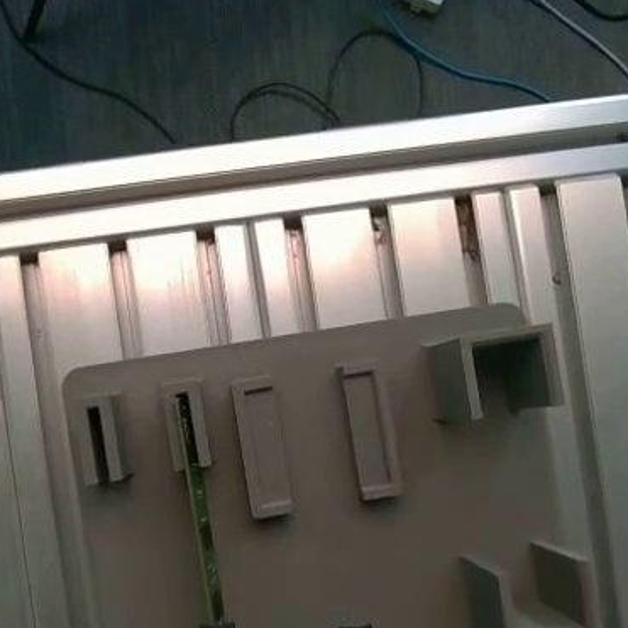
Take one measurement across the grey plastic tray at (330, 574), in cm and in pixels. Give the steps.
Actual span ~ 20.5 cm
Edges: (99, 596), (559, 525)
Apparent span = sqrt((559 - 99)**2 + (596 - 525)**2) = 465 px
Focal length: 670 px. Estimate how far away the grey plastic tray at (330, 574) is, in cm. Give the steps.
Distance = focal length * actual span / apparent span = 670 * 20.5 / 465 = 29.5 cm
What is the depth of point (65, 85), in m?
1.147
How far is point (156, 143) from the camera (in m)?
1.154
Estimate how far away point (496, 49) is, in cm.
118.8
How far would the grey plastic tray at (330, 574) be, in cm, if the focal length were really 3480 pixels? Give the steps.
Distance = focal length * actual span / apparent span = 3480 * 20.5 / 465 = 153.4 cm
